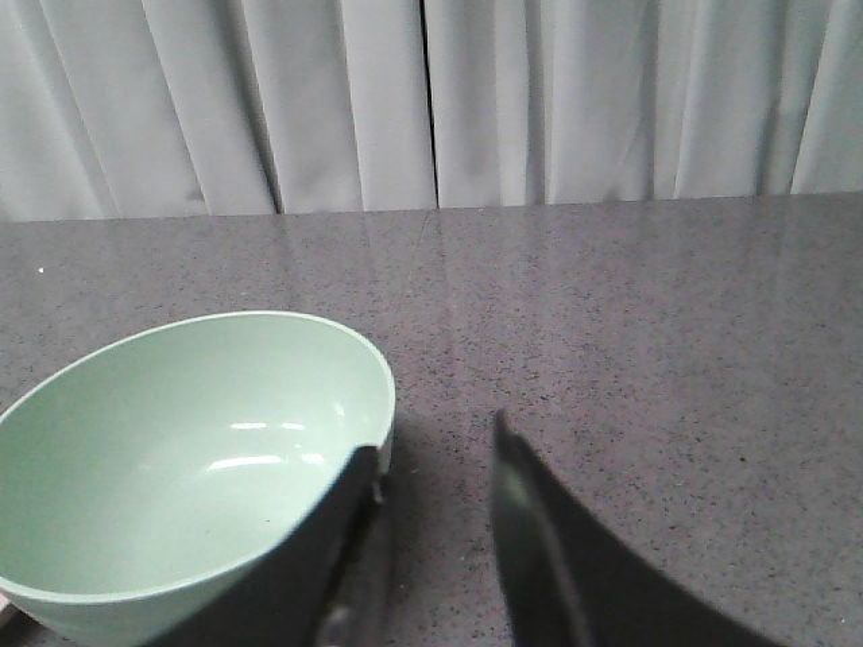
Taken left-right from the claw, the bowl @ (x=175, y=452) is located 16 cm to the left.
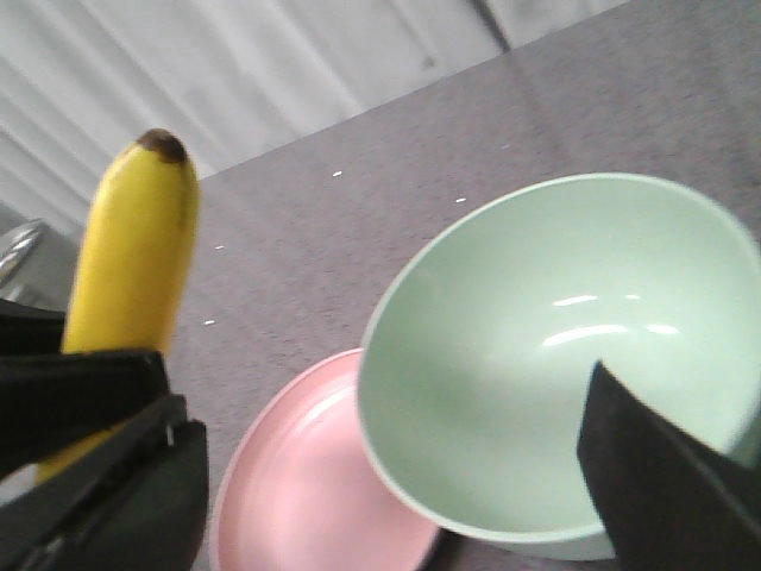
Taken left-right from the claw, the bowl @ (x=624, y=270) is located 14 cm to the right.
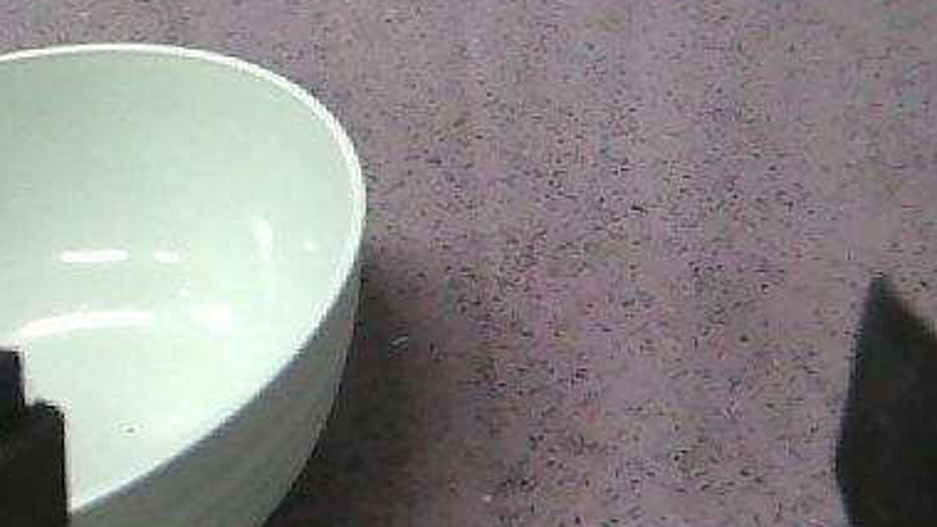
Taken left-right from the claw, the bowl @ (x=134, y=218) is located 10 cm to the left.
